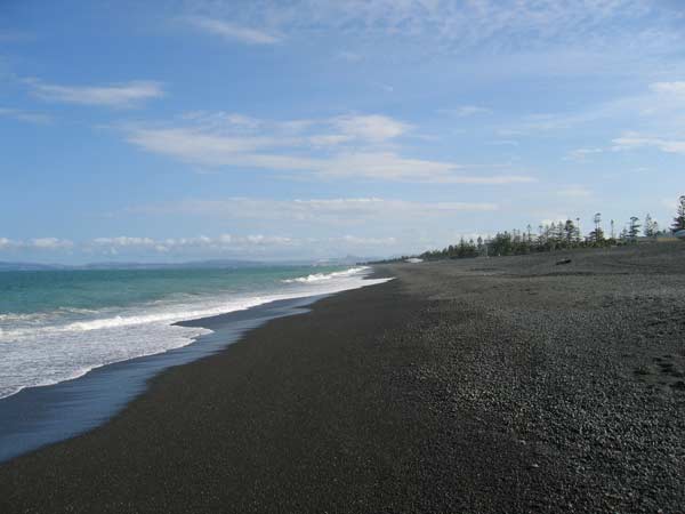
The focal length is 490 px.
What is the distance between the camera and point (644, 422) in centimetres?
602

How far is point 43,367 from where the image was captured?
12359mm

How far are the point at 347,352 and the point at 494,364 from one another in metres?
4.14

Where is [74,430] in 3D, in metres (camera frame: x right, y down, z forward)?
(-4.11, 2.66, 7.58)

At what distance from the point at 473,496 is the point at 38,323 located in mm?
22768

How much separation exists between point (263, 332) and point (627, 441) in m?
13.1

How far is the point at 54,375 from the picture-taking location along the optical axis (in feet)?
37.4

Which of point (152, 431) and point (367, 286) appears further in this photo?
point (367, 286)

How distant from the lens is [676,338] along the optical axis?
9.29 m

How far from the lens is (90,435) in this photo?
726 cm

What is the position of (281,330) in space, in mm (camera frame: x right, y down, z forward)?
(-2178, 2626, 17594)

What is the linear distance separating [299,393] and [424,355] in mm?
3394

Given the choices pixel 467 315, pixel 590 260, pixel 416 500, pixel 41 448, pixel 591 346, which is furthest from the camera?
pixel 590 260

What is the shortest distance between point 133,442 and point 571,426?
19.1 ft

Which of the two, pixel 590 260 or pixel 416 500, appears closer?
pixel 416 500

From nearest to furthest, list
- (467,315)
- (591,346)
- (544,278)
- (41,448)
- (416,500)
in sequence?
(416,500), (41,448), (591,346), (467,315), (544,278)

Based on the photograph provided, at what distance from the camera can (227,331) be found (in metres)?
18.3

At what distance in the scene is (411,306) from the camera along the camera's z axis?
21.9m

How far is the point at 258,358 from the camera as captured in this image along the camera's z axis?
12.6m

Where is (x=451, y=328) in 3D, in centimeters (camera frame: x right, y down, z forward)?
(314, 205, 1420)

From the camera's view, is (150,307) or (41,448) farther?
(150,307)

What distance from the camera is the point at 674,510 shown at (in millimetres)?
4254

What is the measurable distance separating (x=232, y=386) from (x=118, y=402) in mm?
2059
